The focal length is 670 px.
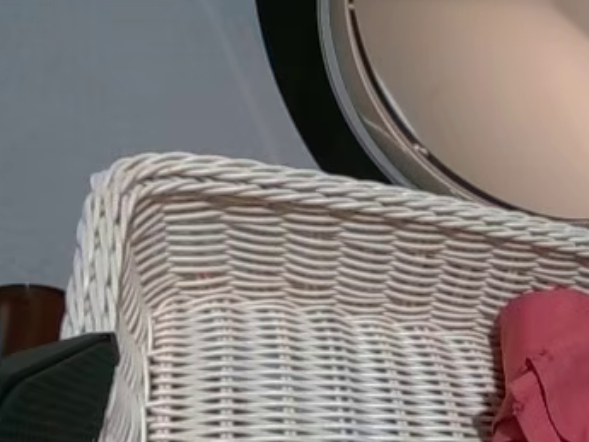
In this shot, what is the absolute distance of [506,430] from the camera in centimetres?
27.6

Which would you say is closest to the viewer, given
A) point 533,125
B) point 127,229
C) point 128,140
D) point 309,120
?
point 127,229

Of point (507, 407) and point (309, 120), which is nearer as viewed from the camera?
point (507, 407)

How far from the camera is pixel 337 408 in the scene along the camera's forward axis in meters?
0.281

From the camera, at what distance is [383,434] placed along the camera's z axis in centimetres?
28.0

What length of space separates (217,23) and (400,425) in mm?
925

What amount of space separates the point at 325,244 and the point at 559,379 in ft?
0.388

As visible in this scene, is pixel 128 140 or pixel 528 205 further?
pixel 128 140

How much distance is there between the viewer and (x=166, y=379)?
0.865 feet

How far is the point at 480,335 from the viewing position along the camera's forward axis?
33.7 centimetres

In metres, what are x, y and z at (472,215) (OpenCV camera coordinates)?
(0.083, -0.002, 0.311)

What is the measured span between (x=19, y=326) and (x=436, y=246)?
0.598 ft

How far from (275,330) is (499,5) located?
0.688 ft

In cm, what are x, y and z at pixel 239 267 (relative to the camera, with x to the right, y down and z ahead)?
(-2.4, 2.1, 30.3)

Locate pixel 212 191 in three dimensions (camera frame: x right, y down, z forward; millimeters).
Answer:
(-33, -11, 281)

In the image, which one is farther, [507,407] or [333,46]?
[333,46]

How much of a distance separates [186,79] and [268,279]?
2.369 feet

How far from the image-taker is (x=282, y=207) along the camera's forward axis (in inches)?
11.56

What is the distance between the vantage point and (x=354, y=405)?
0.934 feet

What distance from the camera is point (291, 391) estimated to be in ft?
0.916

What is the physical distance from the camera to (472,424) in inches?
11.72

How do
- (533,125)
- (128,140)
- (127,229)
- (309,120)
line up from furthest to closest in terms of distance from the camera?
(128,140) → (309,120) → (533,125) → (127,229)

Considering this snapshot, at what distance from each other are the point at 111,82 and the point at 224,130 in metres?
0.172
